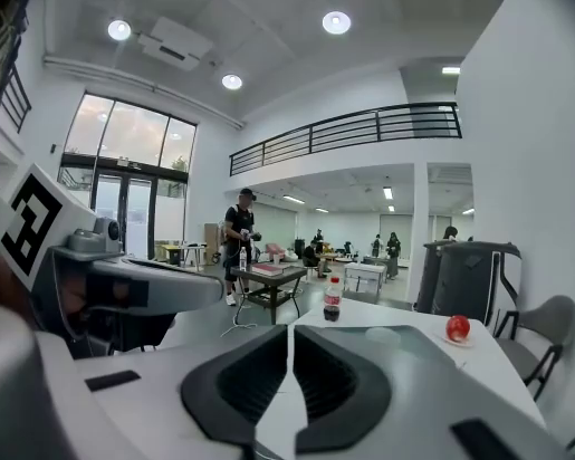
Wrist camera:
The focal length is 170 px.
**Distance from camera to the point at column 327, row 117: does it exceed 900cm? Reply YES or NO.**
NO

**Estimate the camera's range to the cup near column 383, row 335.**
29cm

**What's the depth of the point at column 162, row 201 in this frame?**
430cm

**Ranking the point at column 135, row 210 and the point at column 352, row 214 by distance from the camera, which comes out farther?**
the point at column 352, row 214

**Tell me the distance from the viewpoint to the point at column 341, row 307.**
66cm

